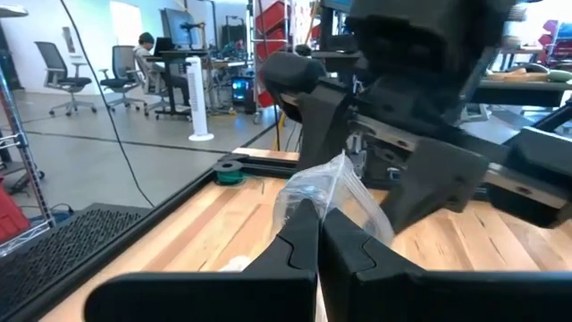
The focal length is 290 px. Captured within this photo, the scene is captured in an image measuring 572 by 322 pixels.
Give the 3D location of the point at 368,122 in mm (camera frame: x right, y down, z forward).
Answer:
(49, -25, 175)

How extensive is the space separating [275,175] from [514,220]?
1.533ft

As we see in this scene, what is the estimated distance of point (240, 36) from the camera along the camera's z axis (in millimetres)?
4327

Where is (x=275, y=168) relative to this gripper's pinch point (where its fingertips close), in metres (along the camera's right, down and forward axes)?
(-0.040, -0.008, 0.581)

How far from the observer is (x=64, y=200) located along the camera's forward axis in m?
2.07

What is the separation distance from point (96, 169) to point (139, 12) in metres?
2.76

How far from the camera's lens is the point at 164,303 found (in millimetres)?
35

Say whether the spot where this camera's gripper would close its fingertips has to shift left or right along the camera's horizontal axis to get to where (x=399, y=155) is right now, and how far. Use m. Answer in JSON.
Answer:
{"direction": "right", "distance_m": 0.059}

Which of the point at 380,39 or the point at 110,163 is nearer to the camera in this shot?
the point at 380,39

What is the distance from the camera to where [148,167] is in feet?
8.74

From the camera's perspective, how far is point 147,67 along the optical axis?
3.77 meters

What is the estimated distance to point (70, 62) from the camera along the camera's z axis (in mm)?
4329

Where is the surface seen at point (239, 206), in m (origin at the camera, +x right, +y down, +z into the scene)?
(-0.095, 0.082, 0.559)

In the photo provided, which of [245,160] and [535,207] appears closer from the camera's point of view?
[535,207]

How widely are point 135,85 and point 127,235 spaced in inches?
174.55

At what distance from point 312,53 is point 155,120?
3.96 metres

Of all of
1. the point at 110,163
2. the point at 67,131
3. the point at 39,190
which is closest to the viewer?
the point at 39,190

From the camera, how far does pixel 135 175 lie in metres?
2.48

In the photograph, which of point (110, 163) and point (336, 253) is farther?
point (110, 163)

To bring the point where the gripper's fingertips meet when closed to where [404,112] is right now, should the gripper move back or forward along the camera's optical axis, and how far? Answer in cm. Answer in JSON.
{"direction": "forward", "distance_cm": 5.2}

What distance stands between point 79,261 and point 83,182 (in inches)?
95.53

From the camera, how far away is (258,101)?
153.29 inches

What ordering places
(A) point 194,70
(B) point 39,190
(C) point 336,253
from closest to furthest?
(C) point 336,253 → (B) point 39,190 → (A) point 194,70

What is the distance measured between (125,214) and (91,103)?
429.3 centimetres

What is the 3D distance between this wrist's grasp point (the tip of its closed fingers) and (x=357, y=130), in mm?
93

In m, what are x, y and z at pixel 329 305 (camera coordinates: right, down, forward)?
(0.011, 0.039, 0.079)

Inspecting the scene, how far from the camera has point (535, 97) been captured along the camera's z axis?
796 mm
